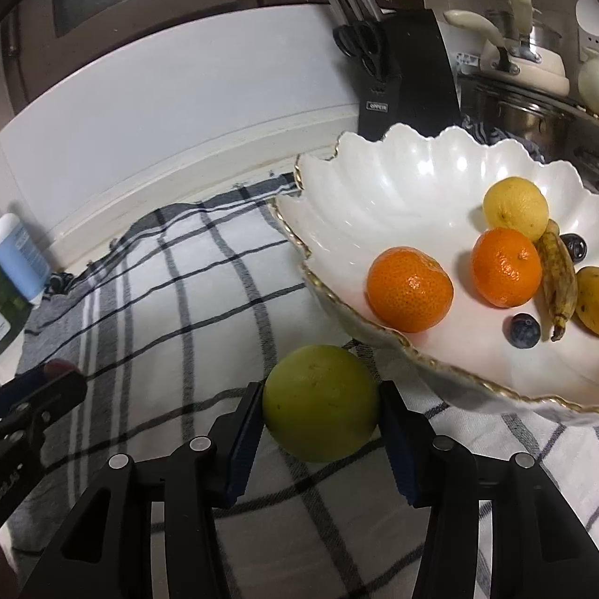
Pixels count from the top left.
If you stood in front of the camera facing into its lens, which hand would be on the side of the white scalloped bowl seen at (403, 189): left or right? Answer: left
In a nearest-first ordering of the yellow round fruit seen at (515, 202) and the round green fruit seen at (320, 403) by distance from the camera, would placing the round green fruit seen at (320, 403) second be correct or wrong? Answer: wrong
Which of the round green fruit seen at (320, 403) or the yellow round fruit seen at (515, 202) could a straight wire from the camera reach only using the longer length? Answer: the yellow round fruit
Hooking the checked cloth seen at (192, 306) and towing it rightward across the picture would take it which way, away from the centre or toward the centre? Answer: toward the centre
From the camera, which is not to the right of the other, the round green fruit seen at (320, 403) or the yellow round fruit seen at (515, 202)? Answer: the round green fruit
If the gripper is at the image centre, which way, left or right, must it move in the image to get away from the yellow round fruit seen at (515, 202)? Answer: left
